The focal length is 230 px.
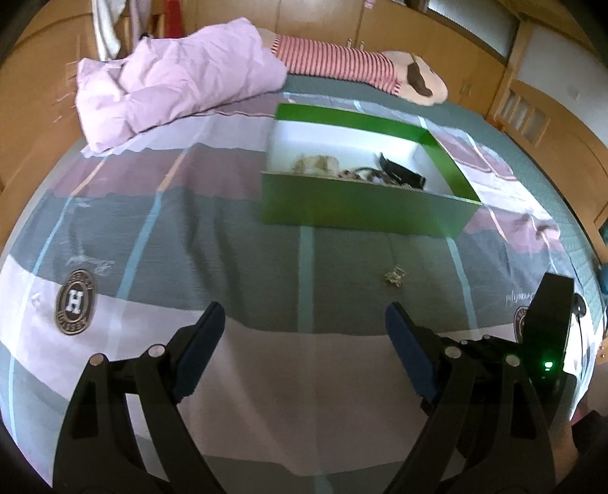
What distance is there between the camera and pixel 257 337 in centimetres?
18.6

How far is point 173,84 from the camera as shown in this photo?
0.35 meters

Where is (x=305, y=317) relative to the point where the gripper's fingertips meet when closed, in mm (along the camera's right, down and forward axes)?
(2, 34, 73)

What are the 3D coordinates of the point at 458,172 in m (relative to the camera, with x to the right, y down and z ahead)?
(0.226, -0.100, 0.277)

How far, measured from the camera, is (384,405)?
15.7 centimetres

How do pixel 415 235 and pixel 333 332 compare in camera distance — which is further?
pixel 415 235

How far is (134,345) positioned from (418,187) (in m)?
0.40

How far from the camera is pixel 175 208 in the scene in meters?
0.26

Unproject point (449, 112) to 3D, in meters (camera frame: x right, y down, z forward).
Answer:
(0.667, -0.591, 0.801)

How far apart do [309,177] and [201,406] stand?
0.22 m

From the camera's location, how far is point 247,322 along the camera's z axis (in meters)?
0.19

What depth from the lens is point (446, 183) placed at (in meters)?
0.31

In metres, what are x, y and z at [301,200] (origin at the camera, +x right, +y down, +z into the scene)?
(-0.003, -0.041, 0.235)

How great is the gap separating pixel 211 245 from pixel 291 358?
5.52 inches

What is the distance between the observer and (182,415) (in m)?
0.13

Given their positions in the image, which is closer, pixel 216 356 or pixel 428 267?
pixel 216 356

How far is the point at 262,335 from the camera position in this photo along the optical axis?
0.19m

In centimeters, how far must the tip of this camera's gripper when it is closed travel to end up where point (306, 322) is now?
8.0

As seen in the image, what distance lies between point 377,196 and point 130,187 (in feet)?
1.11

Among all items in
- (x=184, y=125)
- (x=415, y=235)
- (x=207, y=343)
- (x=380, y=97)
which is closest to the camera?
(x=207, y=343)

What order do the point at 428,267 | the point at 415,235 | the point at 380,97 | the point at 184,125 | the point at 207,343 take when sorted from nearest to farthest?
the point at 207,343, the point at 428,267, the point at 415,235, the point at 184,125, the point at 380,97

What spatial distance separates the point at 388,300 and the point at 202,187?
0.870 ft

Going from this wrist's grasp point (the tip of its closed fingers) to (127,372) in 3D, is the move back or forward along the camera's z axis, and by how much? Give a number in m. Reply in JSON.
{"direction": "back", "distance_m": 0.072}

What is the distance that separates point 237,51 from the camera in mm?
422

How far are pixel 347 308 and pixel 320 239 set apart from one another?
0.275ft

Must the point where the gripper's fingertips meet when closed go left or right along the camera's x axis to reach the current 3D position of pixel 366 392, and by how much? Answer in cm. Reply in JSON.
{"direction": "right", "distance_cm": 5.4}
